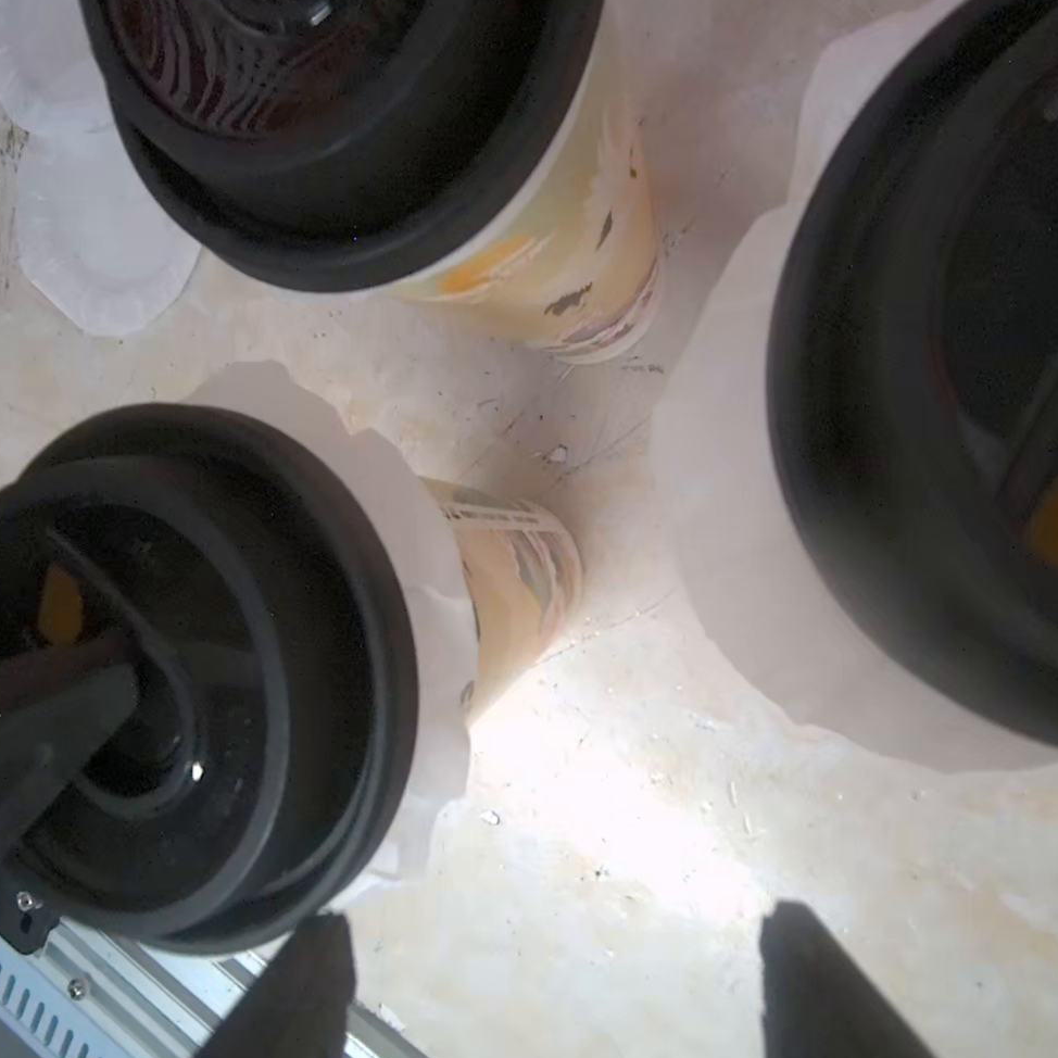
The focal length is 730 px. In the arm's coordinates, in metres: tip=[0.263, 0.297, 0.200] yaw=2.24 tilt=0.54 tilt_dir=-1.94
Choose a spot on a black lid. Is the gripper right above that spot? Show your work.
Black lid: at (340, 68)
Going straight down, the gripper lands at: (697, 701)
Gap right in the picture ≈ -0.032 m
Gap up in the picture ≈ 0.114 m
Picture right, in the arm's axes = (cos(yaw), sin(yaw)) = (cos(2.24), sin(2.24)) = (-0.620, 0.784)
Picture up, in the arm's axes = (-sin(yaw), cos(yaw)) = (-0.784, -0.620)
Move = gap right × picture right + gap up × picture up = -0.032 × (-0.620, 0.784) + 0.114 × (-0.784, -0.620) = (-0.070, -0.096) m
Goal = tip + move = (0.263, 0.297) + (-0.070, -0.096) = (0.193, 0.201) m
Distance to move = √((-0.070)² + (-0.096)²) = 0.119 m
Lined up (within 0.02 m)? 0.119 ≥ 0.02, so no
